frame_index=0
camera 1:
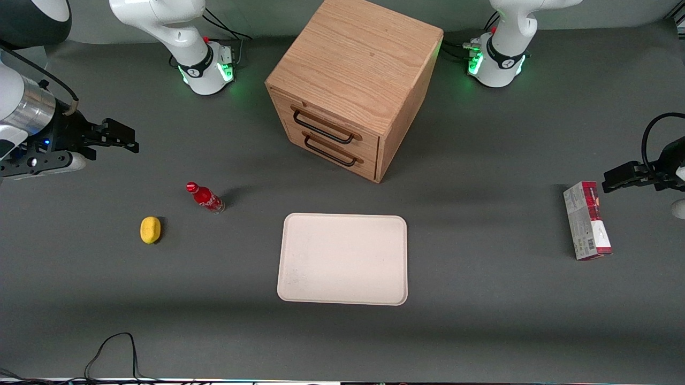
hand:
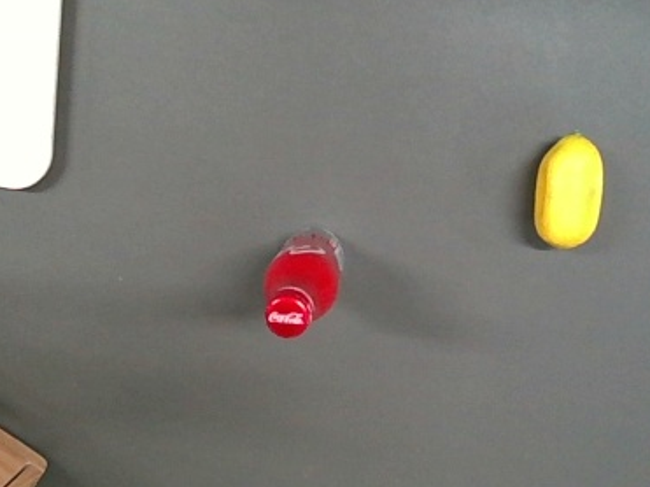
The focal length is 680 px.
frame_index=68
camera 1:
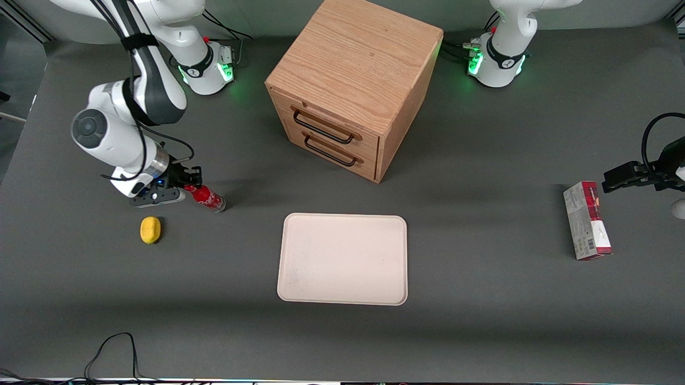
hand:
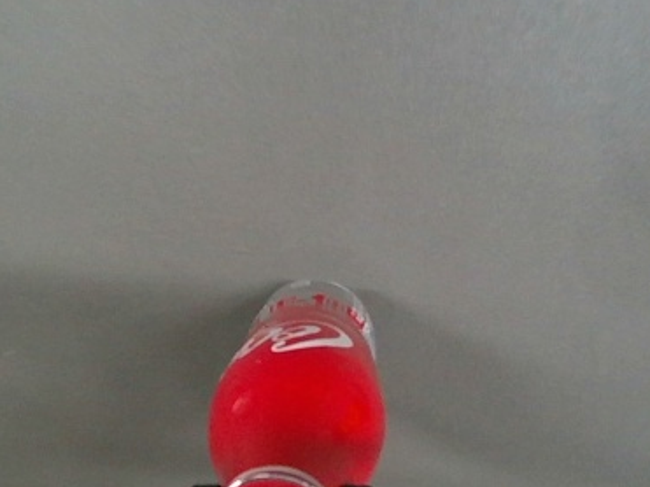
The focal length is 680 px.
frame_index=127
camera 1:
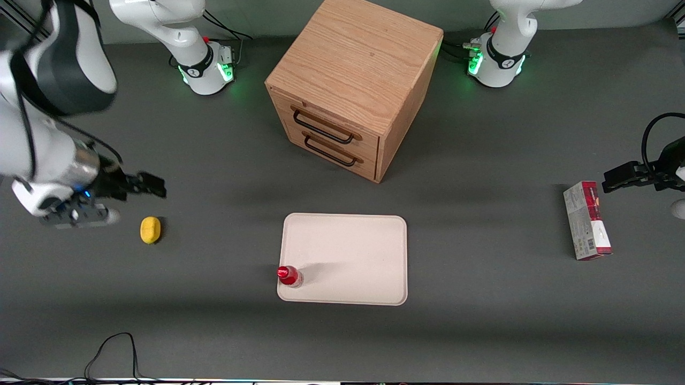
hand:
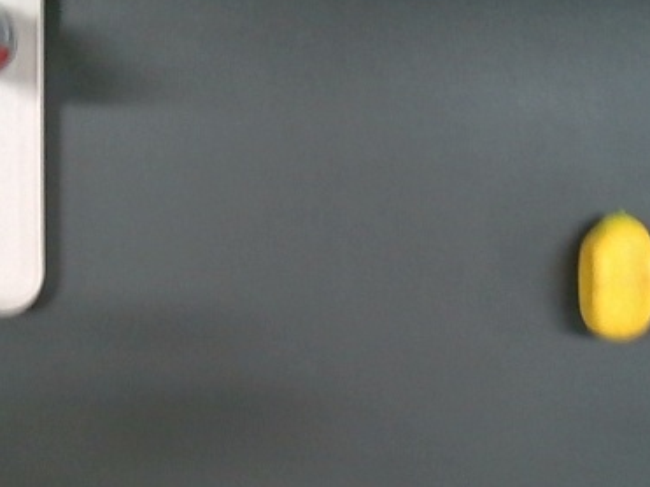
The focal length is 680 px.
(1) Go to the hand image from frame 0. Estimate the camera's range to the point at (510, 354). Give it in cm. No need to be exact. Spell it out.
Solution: Fifty-nine centimetres.
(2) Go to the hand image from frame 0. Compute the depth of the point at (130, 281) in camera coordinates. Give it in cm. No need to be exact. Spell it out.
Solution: Fifty-nine centimetres.
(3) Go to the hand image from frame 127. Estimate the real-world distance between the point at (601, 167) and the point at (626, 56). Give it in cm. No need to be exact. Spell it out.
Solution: Eight centimetres.
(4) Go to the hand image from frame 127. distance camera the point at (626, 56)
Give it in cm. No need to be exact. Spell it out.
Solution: Forty-eight centimetres.
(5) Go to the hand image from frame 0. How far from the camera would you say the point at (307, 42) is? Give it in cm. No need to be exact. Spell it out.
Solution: Fifty-five centimetres.
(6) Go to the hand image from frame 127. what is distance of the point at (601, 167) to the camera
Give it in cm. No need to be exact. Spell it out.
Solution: Forty-nine centimetres.
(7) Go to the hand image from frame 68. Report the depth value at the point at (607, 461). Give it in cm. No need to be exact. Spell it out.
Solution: Thirty-three centimetres.
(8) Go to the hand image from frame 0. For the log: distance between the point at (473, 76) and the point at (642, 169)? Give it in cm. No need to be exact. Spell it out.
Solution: Sixteen centimetres.
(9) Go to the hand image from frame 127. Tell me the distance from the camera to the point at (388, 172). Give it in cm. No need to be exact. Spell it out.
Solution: Fifty centimetres.
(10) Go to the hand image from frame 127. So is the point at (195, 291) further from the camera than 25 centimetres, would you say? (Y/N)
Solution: Y.
